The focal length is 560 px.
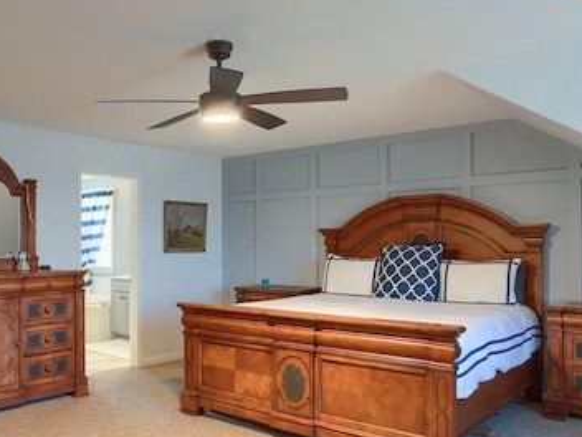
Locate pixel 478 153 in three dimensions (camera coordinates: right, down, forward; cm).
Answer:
(160, -55, 530)

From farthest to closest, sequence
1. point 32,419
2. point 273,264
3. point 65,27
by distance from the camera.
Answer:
point 273,264 → point 32,419 → point 65,27

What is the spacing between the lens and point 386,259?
206 inches

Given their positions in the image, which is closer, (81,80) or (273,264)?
(81,80)

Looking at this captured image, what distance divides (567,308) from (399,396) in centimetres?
175

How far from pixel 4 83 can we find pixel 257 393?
2.66 m

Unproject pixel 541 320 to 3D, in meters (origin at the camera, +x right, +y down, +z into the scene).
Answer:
(1.98, 0.84, 4.86)

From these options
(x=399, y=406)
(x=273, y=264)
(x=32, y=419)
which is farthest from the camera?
(x=273, y=264)

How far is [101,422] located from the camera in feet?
12.5

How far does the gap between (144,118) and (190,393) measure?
2245 millimetres

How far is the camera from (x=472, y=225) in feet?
17.0

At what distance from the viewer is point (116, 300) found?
732 cm

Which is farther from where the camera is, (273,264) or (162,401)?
(273,264)

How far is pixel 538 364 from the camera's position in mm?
4803

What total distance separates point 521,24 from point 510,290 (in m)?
2.35

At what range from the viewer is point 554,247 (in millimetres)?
4946

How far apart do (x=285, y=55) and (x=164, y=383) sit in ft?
10.5

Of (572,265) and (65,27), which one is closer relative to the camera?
(65,27)

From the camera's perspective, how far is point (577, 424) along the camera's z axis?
4184 mm

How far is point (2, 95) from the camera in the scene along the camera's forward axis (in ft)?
12.4

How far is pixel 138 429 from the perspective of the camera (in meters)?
3.70

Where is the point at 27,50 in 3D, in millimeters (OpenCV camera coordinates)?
(-1444, -920, 2963)

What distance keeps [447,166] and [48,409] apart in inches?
159
